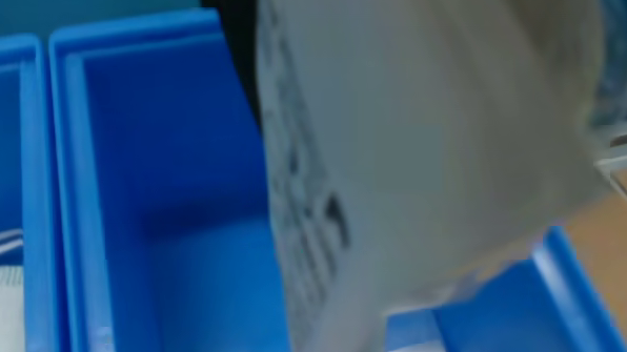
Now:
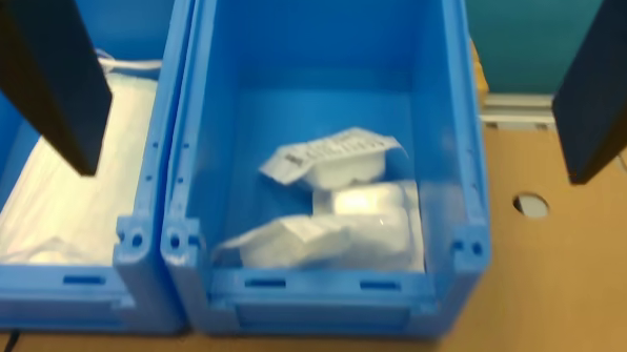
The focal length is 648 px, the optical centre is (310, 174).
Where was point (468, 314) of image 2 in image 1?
out of view
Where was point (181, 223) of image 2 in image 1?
out of view
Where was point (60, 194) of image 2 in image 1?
out of view
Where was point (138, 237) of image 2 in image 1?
out of view
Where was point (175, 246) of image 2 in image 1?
out of view
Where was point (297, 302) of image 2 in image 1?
out of view
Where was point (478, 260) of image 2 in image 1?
out of view
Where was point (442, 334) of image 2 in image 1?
out of view
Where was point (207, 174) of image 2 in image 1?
out of view
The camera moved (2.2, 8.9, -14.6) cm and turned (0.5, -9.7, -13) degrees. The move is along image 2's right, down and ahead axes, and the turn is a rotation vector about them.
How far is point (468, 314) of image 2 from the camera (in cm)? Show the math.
Same point in image 1: out of view, so can't triangulate
Depth ≈ 39.8 cm
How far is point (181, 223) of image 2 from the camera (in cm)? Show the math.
Same point in image 1: out of view, so can't triangulate
Depth ≈ 29.3 cm
